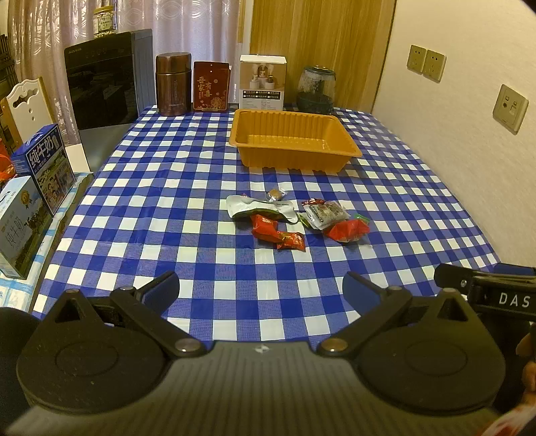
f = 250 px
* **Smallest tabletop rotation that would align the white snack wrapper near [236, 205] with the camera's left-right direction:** 9°
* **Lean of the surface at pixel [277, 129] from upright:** 15°
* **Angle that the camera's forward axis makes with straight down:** 46°
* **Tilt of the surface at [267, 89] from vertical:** 4°
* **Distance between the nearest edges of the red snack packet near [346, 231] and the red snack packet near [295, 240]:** 39 millimetres
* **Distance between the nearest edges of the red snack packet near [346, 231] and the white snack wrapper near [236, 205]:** 48 millimetres
